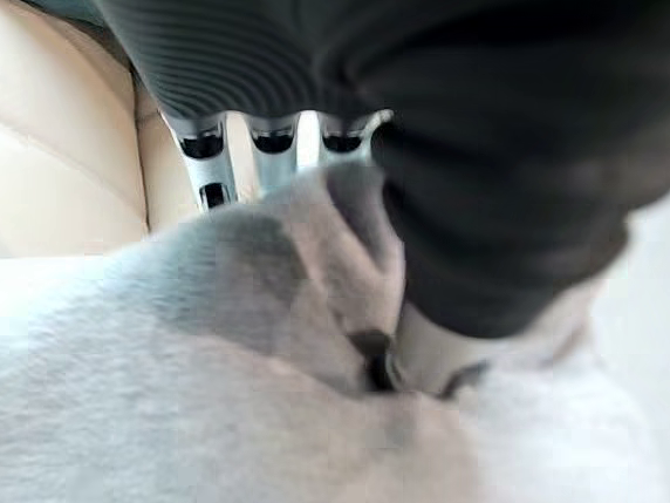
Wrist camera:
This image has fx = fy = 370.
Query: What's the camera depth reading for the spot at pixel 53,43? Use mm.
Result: 521
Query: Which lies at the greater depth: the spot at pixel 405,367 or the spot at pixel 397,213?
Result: spot at pixel 405,367
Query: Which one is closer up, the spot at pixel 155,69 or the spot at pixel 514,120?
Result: spot at pixel 514,120
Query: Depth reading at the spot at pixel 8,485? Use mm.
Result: 75
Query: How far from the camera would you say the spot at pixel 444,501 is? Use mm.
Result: 95
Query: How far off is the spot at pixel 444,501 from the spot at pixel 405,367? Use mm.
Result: 37
